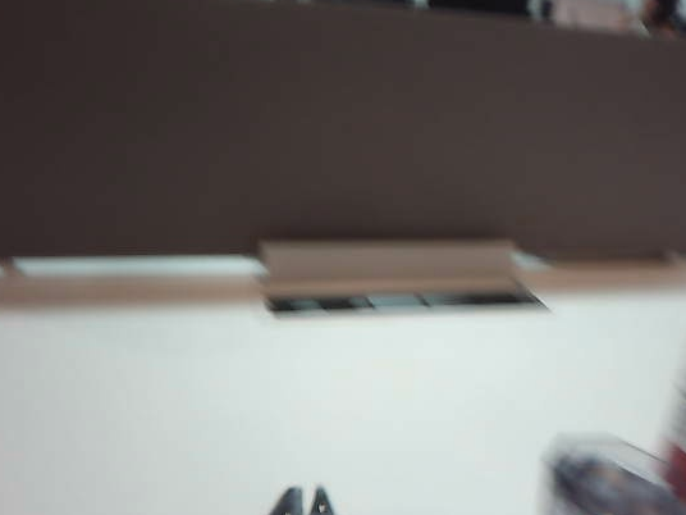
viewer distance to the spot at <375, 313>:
741 mm.
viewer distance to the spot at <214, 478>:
453 mm.
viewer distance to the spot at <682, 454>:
375 mm.
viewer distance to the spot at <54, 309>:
700 mm.
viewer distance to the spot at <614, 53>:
801 mm.
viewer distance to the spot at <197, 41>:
704 mm.
